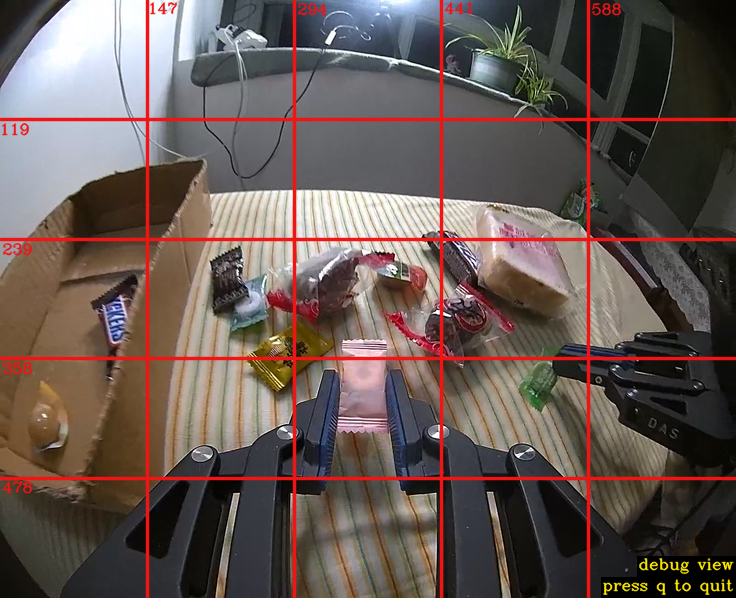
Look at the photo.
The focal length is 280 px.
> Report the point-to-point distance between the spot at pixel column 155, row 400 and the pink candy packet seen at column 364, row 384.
0.101 metres
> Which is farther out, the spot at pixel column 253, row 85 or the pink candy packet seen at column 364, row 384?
the spot at pixel column 253, row 85
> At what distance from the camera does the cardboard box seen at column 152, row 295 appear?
0.105 metres
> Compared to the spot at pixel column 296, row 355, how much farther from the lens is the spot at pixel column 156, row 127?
0.207 metres
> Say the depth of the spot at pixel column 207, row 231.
0.221 metres
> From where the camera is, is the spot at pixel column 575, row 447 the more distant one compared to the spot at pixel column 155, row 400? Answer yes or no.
yes
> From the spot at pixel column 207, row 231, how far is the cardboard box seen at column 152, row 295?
0.138 metres
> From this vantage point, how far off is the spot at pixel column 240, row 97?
0.425 metres
